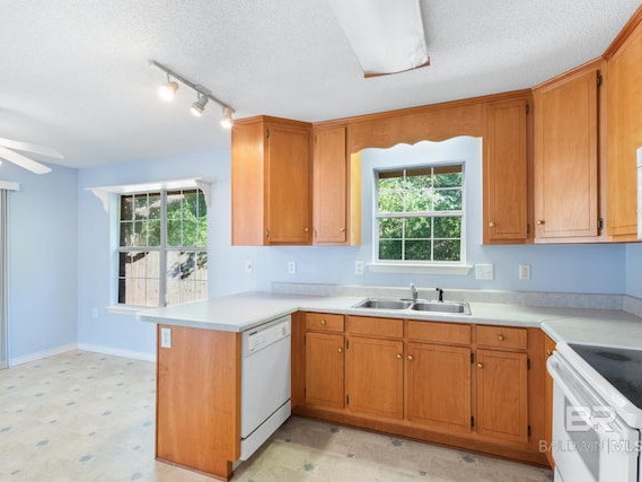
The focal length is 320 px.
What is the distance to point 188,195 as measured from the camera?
3.86 metres

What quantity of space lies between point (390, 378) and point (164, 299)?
9.52 feet

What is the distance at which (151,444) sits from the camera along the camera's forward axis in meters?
2.23

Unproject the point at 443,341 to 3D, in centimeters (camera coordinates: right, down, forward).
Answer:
(81, 66, 213)

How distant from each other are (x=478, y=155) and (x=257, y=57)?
186cm

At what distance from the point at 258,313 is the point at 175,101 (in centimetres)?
163

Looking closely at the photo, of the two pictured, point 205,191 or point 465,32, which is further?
point 205,191

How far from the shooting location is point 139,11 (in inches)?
56.8

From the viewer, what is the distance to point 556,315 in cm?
210

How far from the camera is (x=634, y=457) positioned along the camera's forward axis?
0.90 metres

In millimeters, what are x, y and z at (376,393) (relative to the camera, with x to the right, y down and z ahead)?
(392, 1084, 2309)

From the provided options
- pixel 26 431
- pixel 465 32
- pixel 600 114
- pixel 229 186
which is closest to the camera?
pixel 465 32

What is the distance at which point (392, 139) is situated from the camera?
2.56 m

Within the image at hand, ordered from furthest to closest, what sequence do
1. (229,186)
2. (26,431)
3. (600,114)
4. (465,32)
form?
(229,186) → (26,431) → (600,114) → (465,32)

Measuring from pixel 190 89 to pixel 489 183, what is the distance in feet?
7.09

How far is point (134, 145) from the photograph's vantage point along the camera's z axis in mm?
3350

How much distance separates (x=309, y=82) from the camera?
2.09 metres

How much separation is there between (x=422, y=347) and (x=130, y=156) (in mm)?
3720

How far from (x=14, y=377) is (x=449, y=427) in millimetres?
4218

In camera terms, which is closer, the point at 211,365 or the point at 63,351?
the point at 211,365

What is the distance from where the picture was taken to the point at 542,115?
7.00ft

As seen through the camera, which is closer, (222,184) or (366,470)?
(366,470)

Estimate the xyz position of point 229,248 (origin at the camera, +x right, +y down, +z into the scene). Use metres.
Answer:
(-0.99, 0.09, 3.51)
